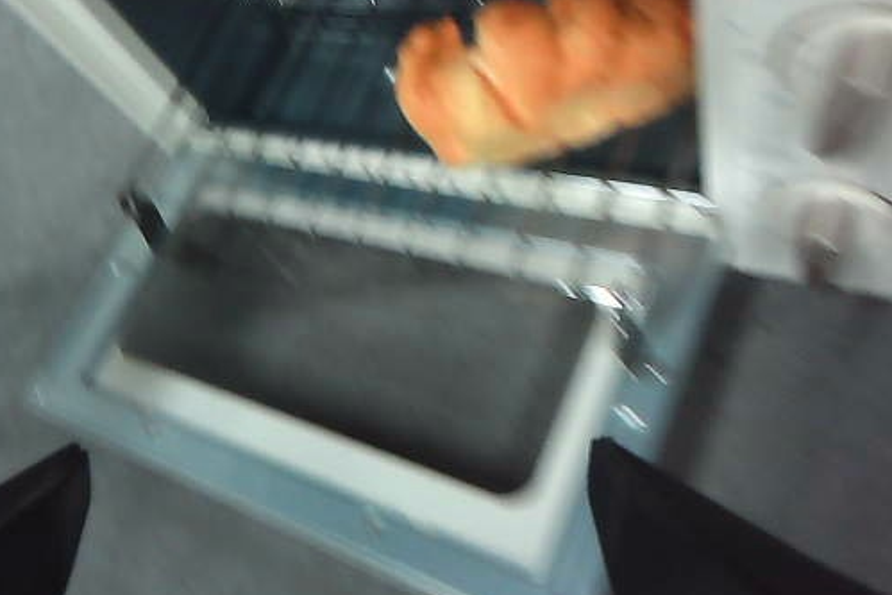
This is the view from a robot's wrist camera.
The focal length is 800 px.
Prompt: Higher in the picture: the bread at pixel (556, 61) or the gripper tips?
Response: the bread at pixel (556, 61)

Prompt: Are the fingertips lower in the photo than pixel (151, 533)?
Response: no

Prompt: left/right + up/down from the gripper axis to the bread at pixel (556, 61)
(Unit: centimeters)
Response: 7.3 centimeters to the right; 4.1 centimeters up

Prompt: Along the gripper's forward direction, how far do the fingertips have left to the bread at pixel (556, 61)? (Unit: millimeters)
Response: 173 millimeters

